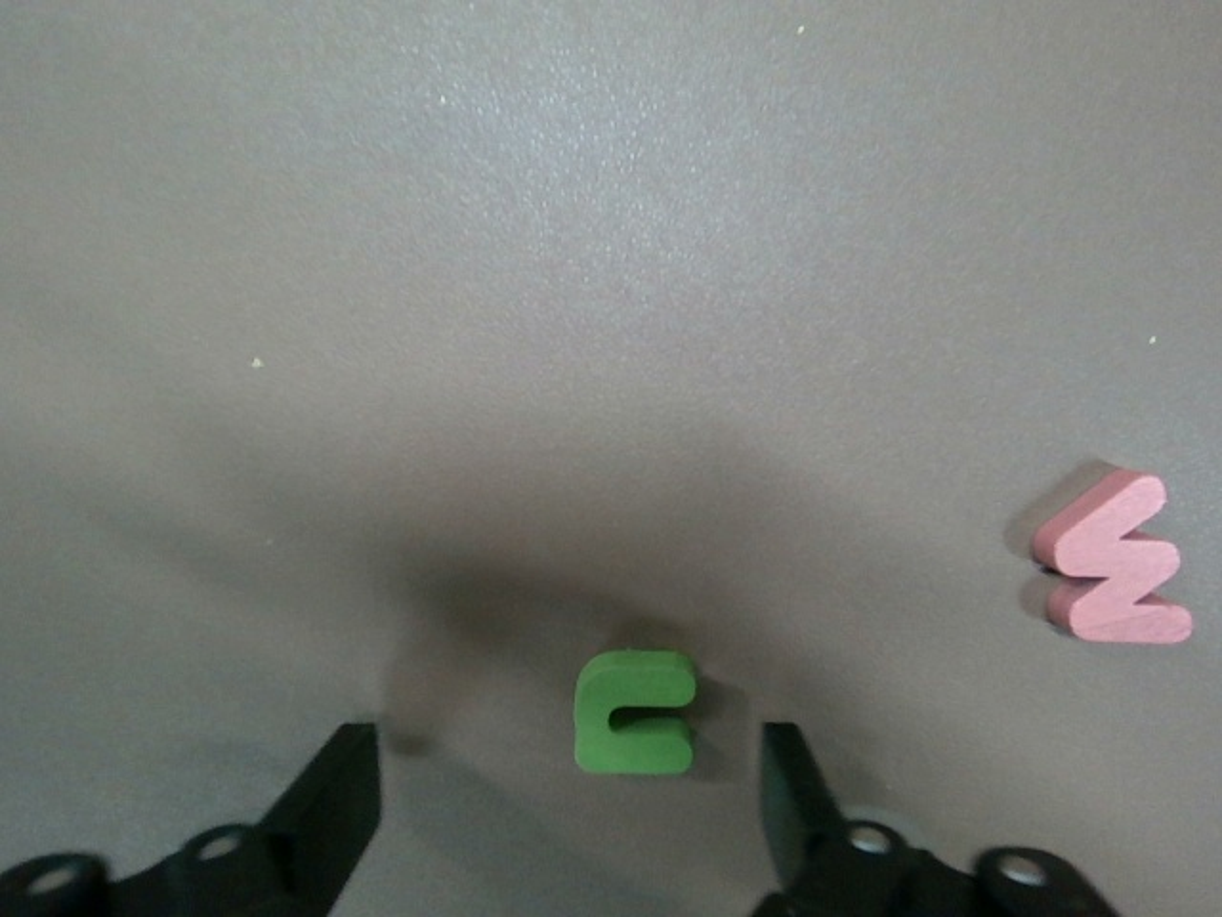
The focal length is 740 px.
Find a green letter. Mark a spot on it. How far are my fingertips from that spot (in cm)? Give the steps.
Where the fingertips would meet: pixel (570, 746), depth: about 16.4 cm
Green letter: pixel (634, 711), depth: about 15.3 cm
Forward = object depth - fingertip depth = 15.3 - 16.4 = -1.1 cm
Right of the fingertips: about 1.4 cm
Down from the fingertips: about -1.1 cm
Total distance = sqrt(forward^2 + right^2 + down^2) = sqrt((-1.1)^2 + 1.4^2 + (-1.1)^2) = 2.1 cm
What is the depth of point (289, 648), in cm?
15.1
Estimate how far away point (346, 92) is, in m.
0.134
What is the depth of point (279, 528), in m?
0.147
